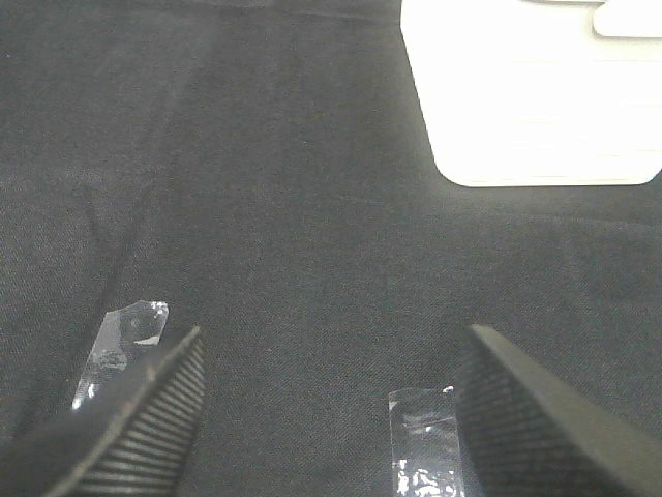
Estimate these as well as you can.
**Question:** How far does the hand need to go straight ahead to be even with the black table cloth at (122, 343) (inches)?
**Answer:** 8.6 in.

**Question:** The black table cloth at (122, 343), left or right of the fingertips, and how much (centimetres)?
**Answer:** Left by 14.4 cm.

